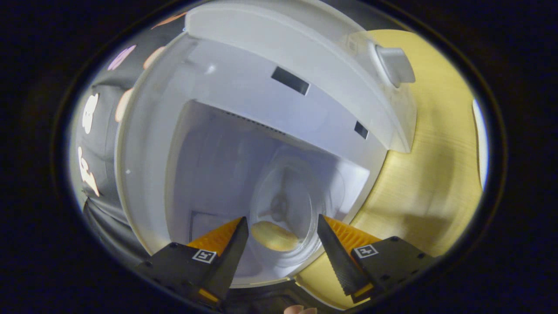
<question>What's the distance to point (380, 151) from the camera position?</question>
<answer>5.1 in</answer>
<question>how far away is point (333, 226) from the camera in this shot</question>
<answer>4.2 in</answer>
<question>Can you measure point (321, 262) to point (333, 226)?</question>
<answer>6.0 in</answer>
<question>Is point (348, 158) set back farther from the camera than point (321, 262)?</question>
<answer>Nope</answer>
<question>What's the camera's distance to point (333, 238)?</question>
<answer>3.4 in</answer>
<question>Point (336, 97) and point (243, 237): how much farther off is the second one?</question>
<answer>1.7 in</answer>
